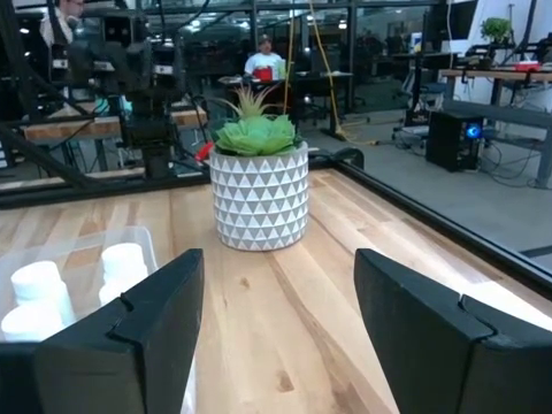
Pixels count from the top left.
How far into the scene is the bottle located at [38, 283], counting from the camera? 28 cm.
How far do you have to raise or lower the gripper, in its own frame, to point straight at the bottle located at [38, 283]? 10 cm down.
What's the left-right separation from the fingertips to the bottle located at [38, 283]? 17 cm to the left.
